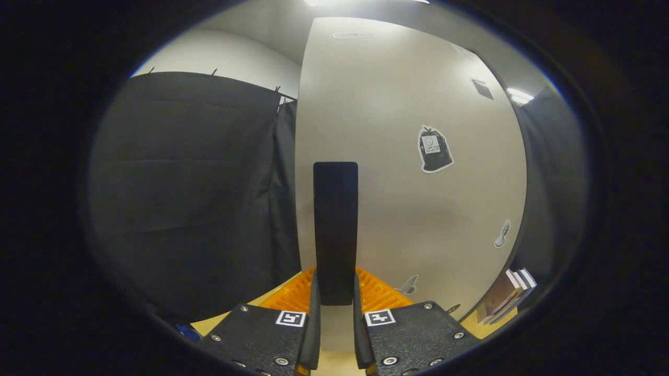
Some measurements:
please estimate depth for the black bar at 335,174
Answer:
~11.6 cm
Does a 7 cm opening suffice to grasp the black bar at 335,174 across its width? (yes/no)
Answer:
yes
